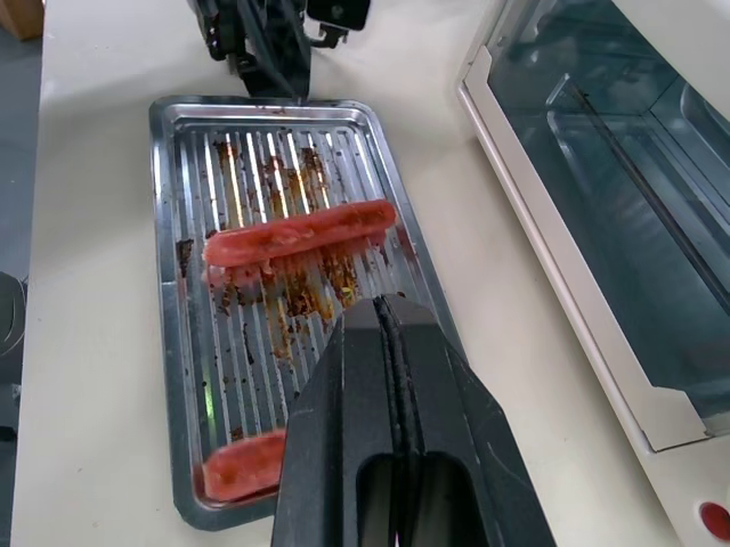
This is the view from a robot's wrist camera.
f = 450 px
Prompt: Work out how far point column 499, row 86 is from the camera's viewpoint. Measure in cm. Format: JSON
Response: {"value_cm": 31.5}

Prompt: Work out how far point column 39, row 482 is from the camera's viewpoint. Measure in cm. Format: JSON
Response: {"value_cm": 18.2}

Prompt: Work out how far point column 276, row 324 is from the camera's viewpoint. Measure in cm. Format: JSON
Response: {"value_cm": 23.5}

